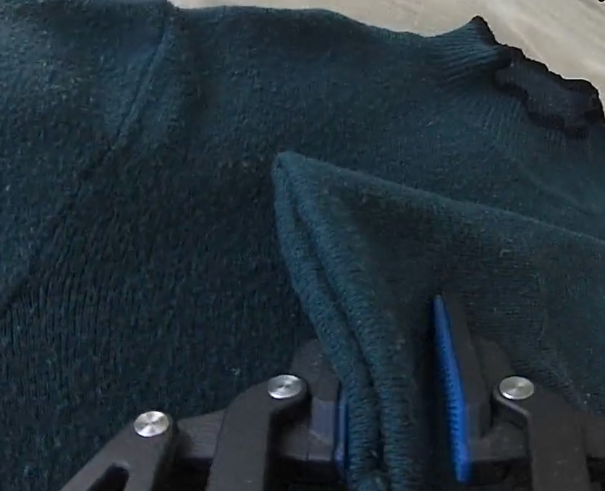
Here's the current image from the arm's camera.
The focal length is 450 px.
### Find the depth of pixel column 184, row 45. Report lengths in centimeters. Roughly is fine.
Around 13 cm.

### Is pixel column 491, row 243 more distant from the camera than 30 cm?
No.

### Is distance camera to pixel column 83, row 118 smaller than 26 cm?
Yes.

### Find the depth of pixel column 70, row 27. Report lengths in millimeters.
Around 118 mm.

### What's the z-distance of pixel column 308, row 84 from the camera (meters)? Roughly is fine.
Around 0.15 m.

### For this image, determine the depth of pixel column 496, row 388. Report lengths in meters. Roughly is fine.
Around 0.08 m.

